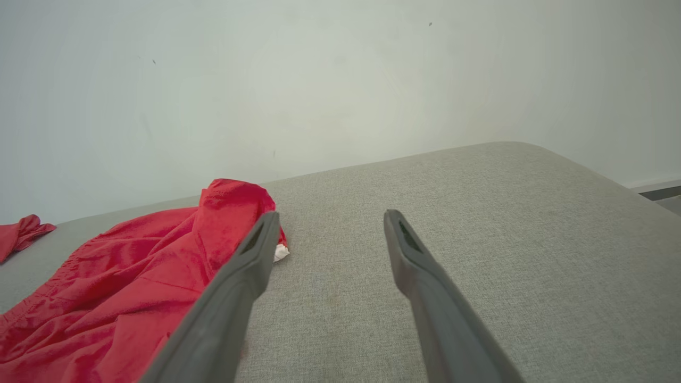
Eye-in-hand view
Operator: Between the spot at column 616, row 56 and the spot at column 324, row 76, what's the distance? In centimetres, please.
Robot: 63.0 centimetres
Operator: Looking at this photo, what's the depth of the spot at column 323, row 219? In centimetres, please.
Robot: 31.4 centimetres
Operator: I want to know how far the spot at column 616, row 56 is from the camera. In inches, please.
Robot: 20.7 inches
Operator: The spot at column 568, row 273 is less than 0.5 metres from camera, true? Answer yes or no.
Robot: Yes
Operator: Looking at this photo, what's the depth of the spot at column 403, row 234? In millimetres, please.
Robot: 95 millimetres
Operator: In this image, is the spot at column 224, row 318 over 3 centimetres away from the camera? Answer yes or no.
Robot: Yes
